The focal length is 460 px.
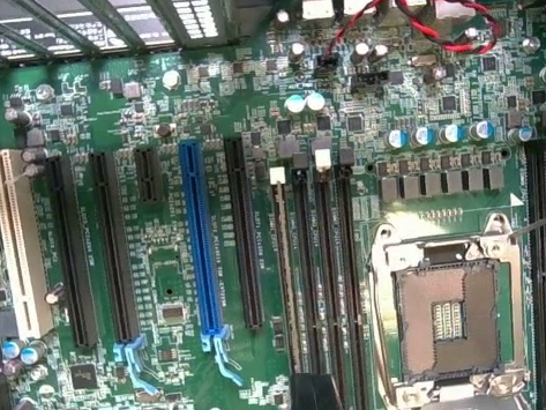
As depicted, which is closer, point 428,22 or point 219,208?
point 428,22

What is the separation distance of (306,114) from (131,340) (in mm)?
136

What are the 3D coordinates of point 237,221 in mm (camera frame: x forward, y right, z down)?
(210, -16, 8)

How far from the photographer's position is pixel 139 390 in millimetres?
225

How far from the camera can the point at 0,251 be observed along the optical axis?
0.715ft

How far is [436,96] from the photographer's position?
0.718ft

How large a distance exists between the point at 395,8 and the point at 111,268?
172 mm

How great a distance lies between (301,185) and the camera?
0.705 feet

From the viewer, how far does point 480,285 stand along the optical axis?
0.737 feet

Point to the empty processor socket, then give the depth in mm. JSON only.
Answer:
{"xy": [451, 317], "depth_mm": 227}

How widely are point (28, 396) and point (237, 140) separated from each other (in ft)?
0.541

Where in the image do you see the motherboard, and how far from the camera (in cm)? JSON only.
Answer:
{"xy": [188, 96], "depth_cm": 21.6}

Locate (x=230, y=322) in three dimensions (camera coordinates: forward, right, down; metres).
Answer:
(0.225, -0.021, 0.059)

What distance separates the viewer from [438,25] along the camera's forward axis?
19.9cm

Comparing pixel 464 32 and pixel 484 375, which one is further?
pixel 484 375

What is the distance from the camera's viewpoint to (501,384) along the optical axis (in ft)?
0.737

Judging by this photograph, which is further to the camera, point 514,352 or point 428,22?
point 514,352

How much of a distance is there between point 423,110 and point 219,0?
111 millimetres

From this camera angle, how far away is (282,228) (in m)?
0.218
